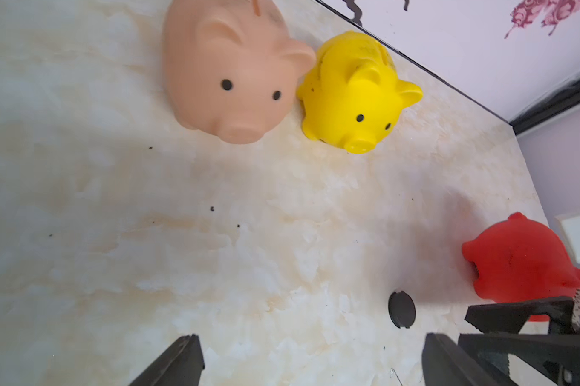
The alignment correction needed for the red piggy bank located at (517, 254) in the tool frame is 10.0 inches right and 5.2 inches down.
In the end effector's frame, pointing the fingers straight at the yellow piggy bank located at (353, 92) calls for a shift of 1.6 inches right and 1.8 inches up.
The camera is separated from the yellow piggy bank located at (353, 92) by 10.2 inches.
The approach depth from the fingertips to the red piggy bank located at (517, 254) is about 8.4 inches.
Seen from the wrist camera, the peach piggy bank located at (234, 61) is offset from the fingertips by 1.9 inches left.
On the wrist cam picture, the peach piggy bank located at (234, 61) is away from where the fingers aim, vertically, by 3.0 inches up.
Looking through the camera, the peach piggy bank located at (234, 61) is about 7.3 inches away.
